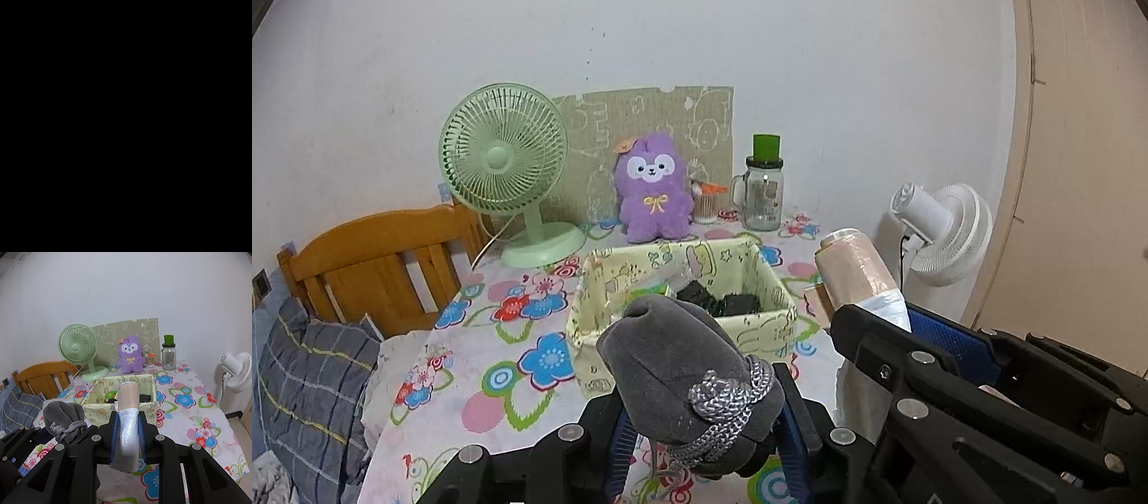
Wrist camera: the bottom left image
Can you tell me which is farther away, the spot at 111,381 or the spot at 25,397? Format: JSON
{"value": "spot at 25,397"}
i need the depth for the box seen at 99,409
Measure in centimetres. Format: JSON
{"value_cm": 28.6}
I'm trying to tell which is farther from the camera, the spot at 100,435 or the spot at 70,307. Format: JSON
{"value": "spot at 70,307"}
depth of the spot at 189,439
Measure in centimetres. Format: JSON
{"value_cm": 24.9}
Estimate how far from the lens the spot at 79,477 is. Measure in centimetres. Format: JSON
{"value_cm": 4.0}
In this photo, does the spot at 71,351 lie less than 30 centimetres from the point the shot was taken from? Format: JSON
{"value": false}
Tell me the distance between the box seen at 99,409 and the spot at 189,439. Measure in centimetres. Format: JSON
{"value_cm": 24.8}
